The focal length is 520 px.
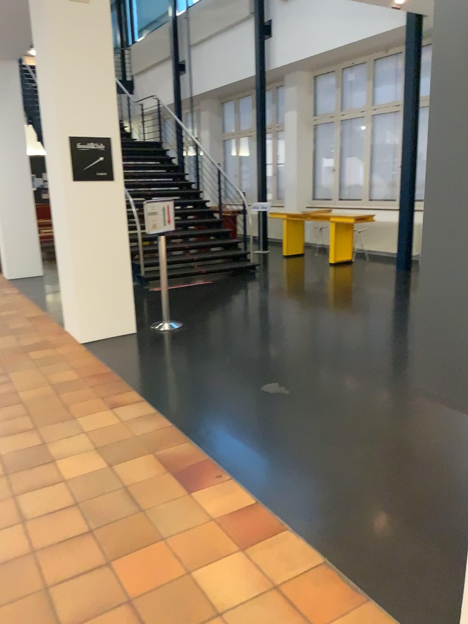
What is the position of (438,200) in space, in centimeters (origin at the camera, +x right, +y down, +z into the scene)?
(56, -29, 142)

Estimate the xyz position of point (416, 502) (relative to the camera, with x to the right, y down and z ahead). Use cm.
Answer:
(88, 95, 249)

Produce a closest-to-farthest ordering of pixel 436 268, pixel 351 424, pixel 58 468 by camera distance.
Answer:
pixel 436 268 < pixel 58 468 < pixel 351 424

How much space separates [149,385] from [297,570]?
228 centimetres

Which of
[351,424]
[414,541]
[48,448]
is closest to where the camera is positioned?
[414,541]

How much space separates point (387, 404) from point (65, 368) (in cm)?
267

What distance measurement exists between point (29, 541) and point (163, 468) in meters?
0.77

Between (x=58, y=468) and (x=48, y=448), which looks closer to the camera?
(x=58, y=468)

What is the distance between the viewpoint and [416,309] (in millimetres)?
1517

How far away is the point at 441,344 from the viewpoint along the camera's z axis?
4.86ft

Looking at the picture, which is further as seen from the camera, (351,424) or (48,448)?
(351,424)

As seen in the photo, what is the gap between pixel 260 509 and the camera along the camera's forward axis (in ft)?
8.07

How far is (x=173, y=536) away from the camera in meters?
2.29

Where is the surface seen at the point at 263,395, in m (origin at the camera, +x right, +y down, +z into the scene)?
(0.22, 0.66, 3.82)

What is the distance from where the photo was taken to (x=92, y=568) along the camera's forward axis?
212cm

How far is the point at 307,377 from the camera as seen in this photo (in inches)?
162

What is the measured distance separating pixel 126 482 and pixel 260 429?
94cm

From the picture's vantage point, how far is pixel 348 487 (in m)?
2.62

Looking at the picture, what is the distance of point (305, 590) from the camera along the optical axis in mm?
1971

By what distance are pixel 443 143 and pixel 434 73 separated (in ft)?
0.66

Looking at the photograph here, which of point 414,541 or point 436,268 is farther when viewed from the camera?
point 414,541

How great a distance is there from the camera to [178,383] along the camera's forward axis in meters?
4.13

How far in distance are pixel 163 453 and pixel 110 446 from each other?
0.35 metres
